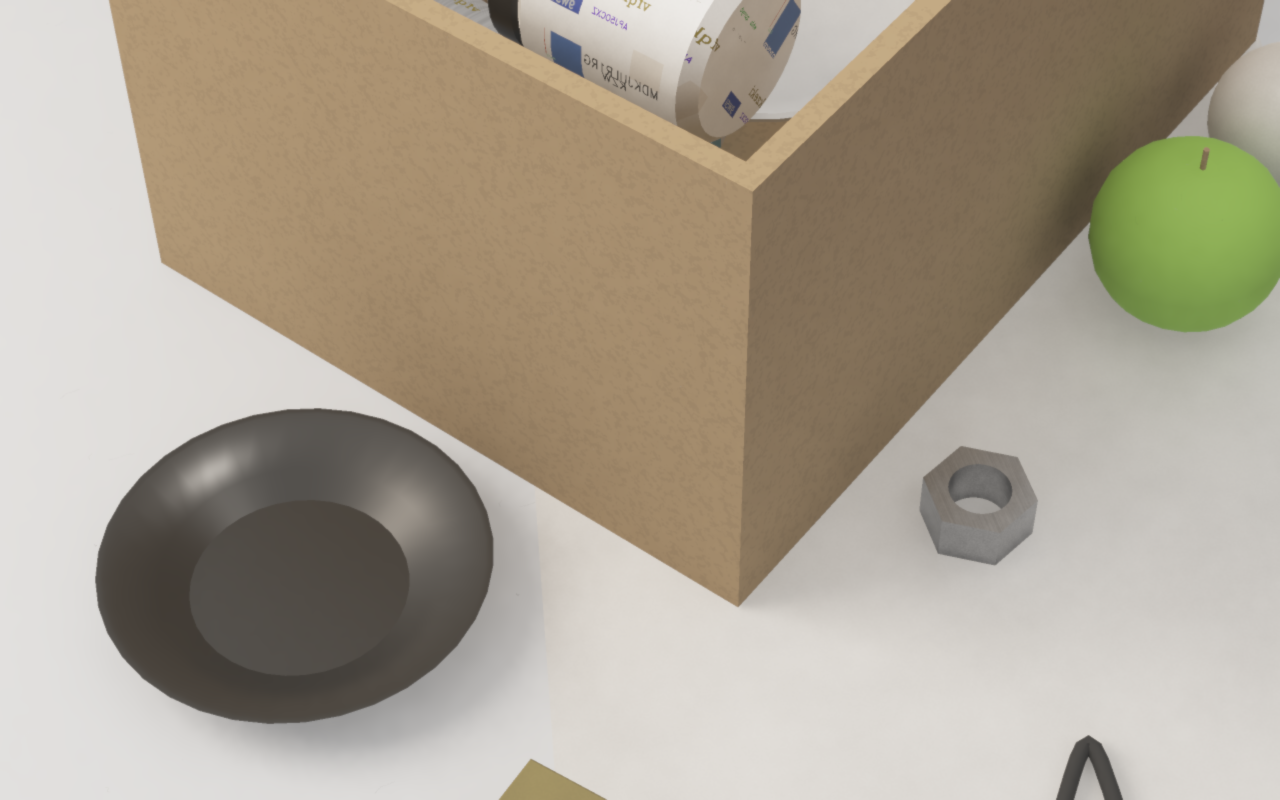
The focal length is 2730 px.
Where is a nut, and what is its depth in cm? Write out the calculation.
Position in the image: (983, 483)
Endpoints: (921, 494), (1034, 516)
Apparent size = sqrt((1034 - 921)^2 + (516 - 494)^2) = 115 px
Physical size ≈ 4.4 cm
Distance = focal length * physical size / apparent size = 2730 * 4.4 / 115 = 104.5 cm
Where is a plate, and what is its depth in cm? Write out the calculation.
Position in the image: (294, 565)
Endpoints: (97, 598), (491, 533)
Apparent size = sqrt((491 - 97)^2 + (598 - 533)^2) = 399 px
Physical size ≈ 14.8 cm
Distance = focal length * physical size / apparent size = 2730 * 14.8 / 399 = 101.3 cm
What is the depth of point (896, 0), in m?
1.11
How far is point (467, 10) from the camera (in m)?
1.09
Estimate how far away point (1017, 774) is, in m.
0.98
